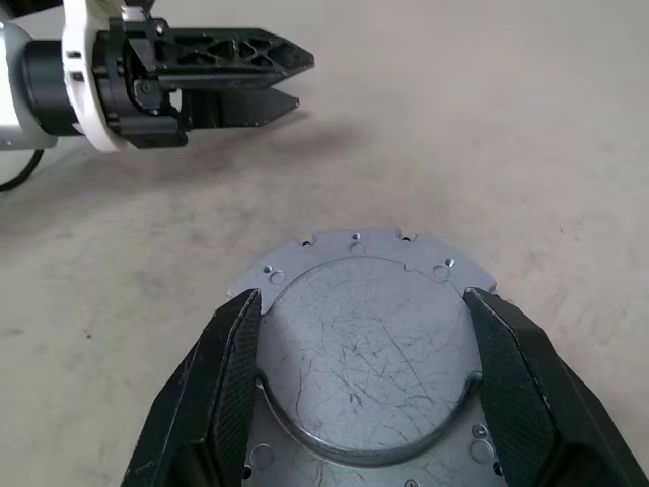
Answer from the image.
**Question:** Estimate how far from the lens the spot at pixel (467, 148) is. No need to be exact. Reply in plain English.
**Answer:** Its depth is about 24 cm.

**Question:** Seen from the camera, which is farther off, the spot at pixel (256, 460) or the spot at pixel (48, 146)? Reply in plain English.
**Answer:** Looks like the spot at pixel (48, 146).

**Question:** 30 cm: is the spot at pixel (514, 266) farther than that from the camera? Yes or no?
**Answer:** No

